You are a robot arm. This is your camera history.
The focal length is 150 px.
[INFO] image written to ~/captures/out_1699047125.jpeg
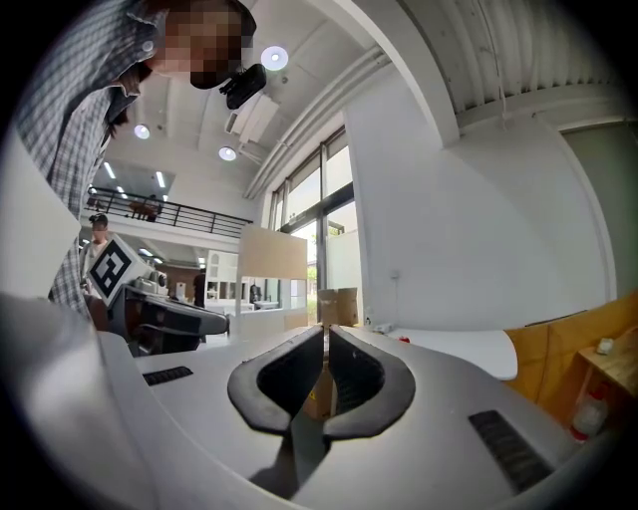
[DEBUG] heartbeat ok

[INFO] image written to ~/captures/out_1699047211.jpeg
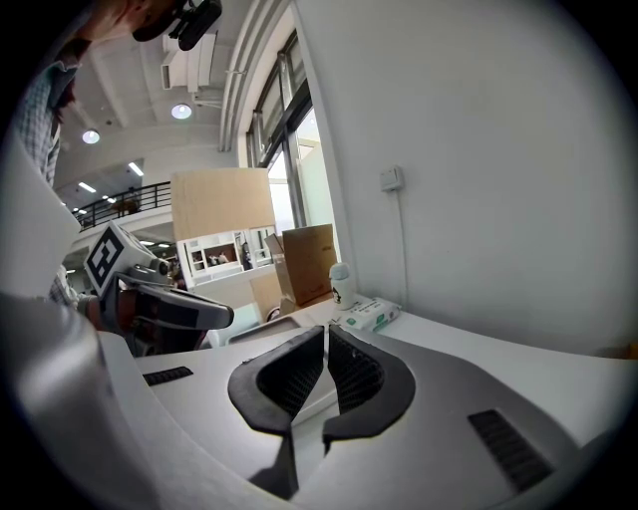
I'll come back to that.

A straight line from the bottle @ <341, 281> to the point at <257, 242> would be 362 centimetres long.
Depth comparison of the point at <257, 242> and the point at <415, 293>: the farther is the point at <257, 242>.
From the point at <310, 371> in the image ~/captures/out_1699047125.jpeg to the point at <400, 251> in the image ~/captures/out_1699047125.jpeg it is 146 centimetres.
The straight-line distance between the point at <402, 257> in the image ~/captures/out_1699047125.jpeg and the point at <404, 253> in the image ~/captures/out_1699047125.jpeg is 4 centimetres.
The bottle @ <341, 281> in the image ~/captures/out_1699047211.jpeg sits 57 centimetres from the camera.
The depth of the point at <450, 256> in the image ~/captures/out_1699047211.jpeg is 42 centimetres.
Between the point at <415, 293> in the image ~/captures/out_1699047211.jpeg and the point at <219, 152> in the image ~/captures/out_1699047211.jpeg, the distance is 622 centimetres.
